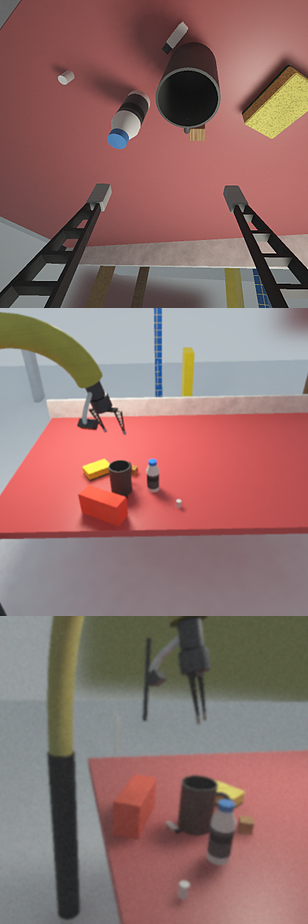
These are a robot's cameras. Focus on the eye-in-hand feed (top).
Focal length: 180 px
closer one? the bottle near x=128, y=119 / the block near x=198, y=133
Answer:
The bottle, I think.
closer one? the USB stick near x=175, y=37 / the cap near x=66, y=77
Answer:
The USB stick, I think.
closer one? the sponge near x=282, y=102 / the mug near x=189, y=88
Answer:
The sponge, I think.
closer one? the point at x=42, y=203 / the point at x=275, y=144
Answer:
The point at x=275, y=144, I think.
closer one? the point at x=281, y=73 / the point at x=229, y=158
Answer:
The point at x=281, y=73, I think.
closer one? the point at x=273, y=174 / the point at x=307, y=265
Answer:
The point at x=273, y=174, I think.
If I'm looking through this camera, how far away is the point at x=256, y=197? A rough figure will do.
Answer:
49 centimetres from the camera.
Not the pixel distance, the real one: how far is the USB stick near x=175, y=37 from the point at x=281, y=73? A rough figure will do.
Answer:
It comes to 17 centimetres.
